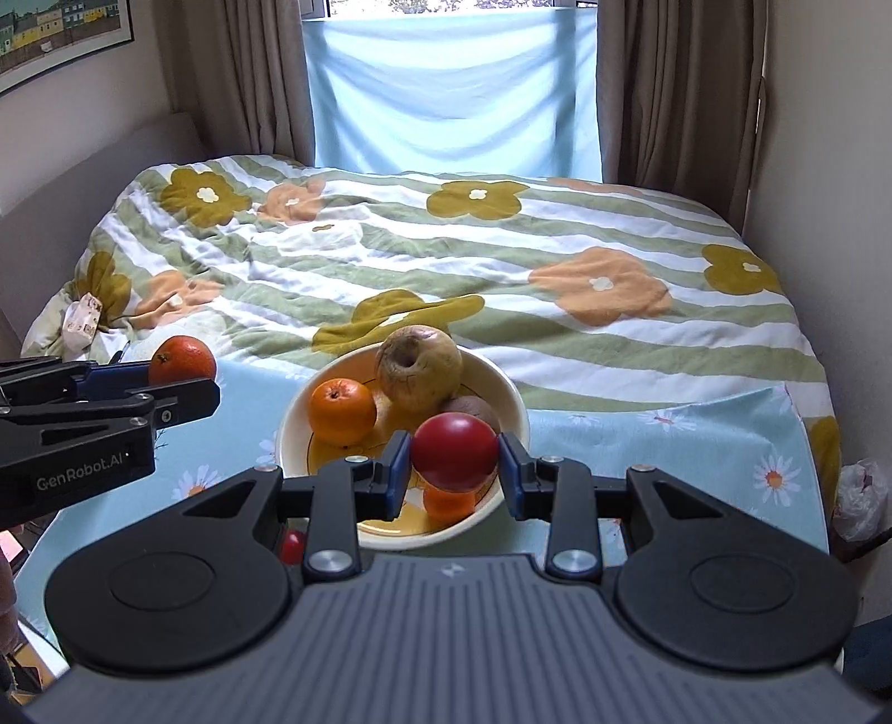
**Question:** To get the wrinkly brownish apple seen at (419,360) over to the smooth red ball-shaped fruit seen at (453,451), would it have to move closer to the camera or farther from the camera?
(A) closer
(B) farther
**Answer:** (A) closer

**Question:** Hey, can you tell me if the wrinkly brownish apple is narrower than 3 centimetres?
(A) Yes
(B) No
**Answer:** (B) No

